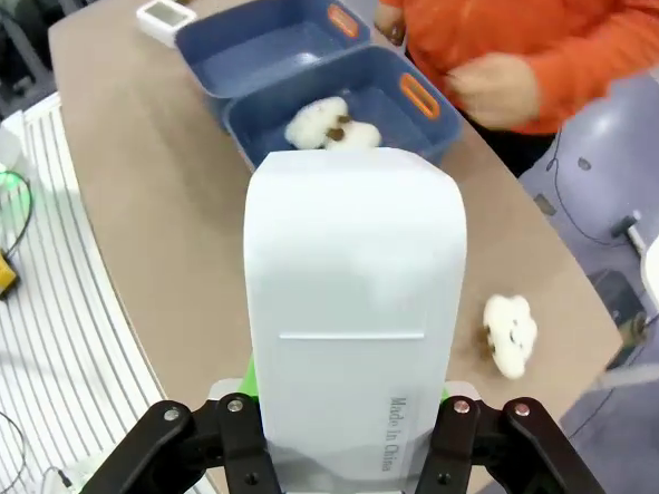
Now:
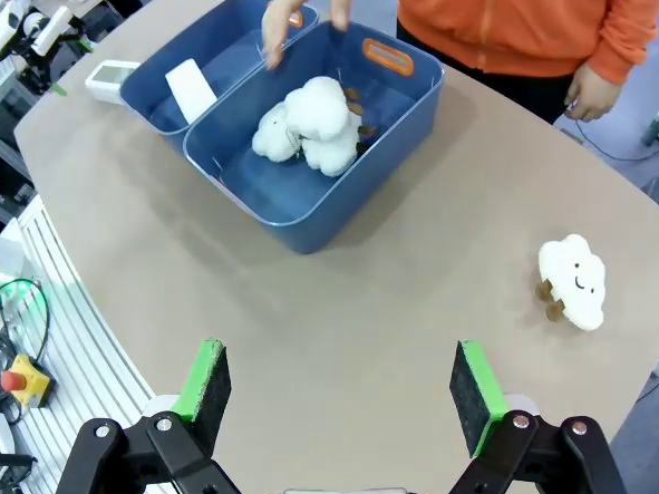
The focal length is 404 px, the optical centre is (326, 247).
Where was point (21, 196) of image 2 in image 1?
[20, 87]
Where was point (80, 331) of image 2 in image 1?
[58, 239]
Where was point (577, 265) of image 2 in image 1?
[514, 322]
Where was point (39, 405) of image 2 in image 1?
out of view
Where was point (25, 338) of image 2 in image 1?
out of view
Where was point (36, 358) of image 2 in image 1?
[7, 251]
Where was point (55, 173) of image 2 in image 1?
[82, 85]
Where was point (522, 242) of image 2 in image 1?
[477, 288]
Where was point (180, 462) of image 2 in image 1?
on the gripper
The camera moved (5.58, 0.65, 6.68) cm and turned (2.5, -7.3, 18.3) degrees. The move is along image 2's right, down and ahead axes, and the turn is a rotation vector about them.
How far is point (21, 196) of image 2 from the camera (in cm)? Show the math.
Match in image 1: (20, 87)
Lens distortion: too large to triangulate
Depth ≈ 169.1 cm
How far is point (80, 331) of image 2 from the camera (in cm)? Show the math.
Match in image 1: (58, 239)
Lens distortion: too large to triangulate
Depth ≈ 64.9 cm
